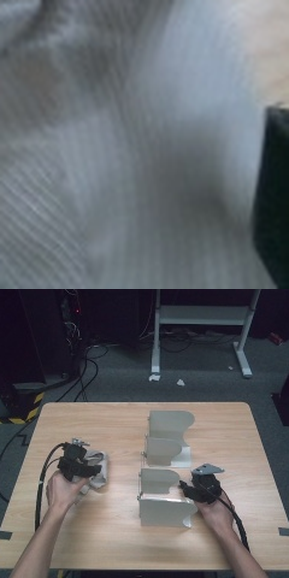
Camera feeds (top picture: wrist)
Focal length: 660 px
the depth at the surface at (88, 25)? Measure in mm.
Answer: 174 millimeters
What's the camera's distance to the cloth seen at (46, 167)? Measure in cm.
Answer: 16.5 centimeters
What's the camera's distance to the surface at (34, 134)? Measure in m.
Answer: 0.167 meters
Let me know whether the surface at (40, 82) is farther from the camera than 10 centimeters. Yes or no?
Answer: yes
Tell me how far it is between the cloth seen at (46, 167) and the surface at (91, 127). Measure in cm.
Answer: 1.6 centimeters
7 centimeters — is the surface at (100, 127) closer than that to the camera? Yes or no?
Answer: no
